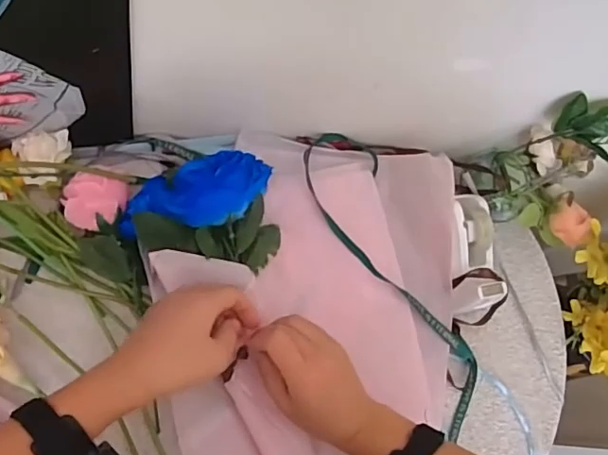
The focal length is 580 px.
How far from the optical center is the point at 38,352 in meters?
0.457

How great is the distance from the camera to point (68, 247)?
1.496 ft

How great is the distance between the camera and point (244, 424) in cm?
46.1

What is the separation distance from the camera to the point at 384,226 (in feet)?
1.782

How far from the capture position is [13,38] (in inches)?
13.04

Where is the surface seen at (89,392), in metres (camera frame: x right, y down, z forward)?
(-0.137, 0.104, 0.342)

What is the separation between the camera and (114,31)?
35.1 centimetres

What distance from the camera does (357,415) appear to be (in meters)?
0.427

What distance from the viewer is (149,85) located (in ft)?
1.442

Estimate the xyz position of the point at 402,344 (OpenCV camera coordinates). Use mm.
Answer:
(91, 104, 521)

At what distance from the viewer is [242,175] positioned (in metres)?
0.446

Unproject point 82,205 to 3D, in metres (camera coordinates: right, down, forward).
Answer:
(-0.180, -0.022, 0.454)
